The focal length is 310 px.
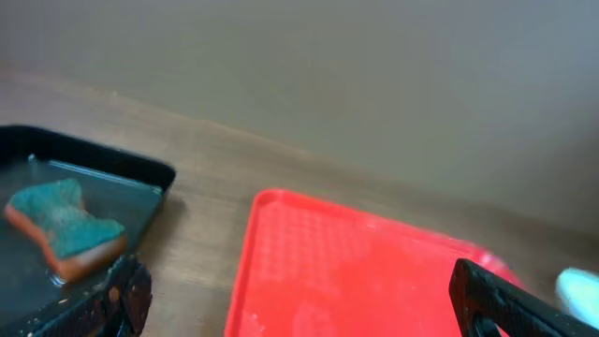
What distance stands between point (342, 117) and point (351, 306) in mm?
380

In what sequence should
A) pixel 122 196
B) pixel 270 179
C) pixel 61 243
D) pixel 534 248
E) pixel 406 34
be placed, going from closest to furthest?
pixel 61 243, pixel 122 196, pixel 270 179, pixel 406 34, pixel 534 248

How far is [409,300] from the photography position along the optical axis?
0.357 metres

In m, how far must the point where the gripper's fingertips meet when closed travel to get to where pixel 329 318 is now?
0.234

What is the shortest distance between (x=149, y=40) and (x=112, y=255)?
40.5cm

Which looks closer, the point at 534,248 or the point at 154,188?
the point at 154,188

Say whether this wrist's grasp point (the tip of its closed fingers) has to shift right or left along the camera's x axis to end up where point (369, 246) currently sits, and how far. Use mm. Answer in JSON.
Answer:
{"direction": "right", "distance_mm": 96}

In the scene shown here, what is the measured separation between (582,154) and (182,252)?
0.863m

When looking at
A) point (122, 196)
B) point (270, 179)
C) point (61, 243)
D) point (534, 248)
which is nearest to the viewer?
point (61, 243)

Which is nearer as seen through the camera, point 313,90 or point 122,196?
point 122,196

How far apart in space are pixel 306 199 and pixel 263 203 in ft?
0.213

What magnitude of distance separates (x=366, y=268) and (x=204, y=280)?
197 mm

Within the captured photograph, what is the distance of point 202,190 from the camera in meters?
0.405

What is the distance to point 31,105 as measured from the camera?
1.424 feet

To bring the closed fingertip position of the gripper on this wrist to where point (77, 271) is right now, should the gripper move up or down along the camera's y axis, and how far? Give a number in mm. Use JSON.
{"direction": "down", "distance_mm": 48}

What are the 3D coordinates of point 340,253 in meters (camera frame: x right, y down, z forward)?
(0.051, 0.107, 0.387)

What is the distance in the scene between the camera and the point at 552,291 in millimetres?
491

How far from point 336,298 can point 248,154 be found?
294mm

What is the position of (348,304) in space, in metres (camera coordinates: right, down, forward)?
(0.052, 0.143, 0.321)

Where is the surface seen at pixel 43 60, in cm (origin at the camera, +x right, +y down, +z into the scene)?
(-44.7, -19.0, 52.4)

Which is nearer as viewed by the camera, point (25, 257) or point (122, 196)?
point (25, 257)

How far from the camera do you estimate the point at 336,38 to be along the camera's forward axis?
535 mm

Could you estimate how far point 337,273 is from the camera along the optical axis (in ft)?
1.162

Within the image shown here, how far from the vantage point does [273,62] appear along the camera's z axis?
1.794 ft

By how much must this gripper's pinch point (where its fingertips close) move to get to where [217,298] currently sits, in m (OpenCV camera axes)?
(-0.075, 0.085, 0.183)

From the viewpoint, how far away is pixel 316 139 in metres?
0.626

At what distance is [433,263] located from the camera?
438mm
